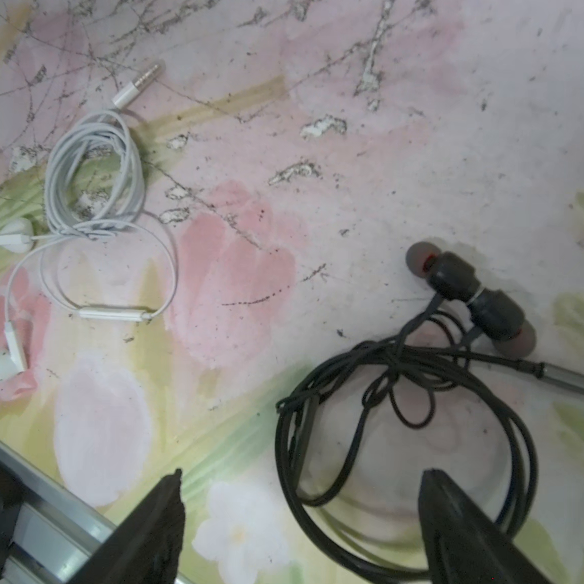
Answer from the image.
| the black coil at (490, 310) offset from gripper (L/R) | 2.3 in right |
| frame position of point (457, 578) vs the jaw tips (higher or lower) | lower |
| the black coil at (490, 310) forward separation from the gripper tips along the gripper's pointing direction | 1.2 in |
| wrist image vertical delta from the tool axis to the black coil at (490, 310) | 1.5 in up |
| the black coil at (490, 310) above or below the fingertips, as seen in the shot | above |
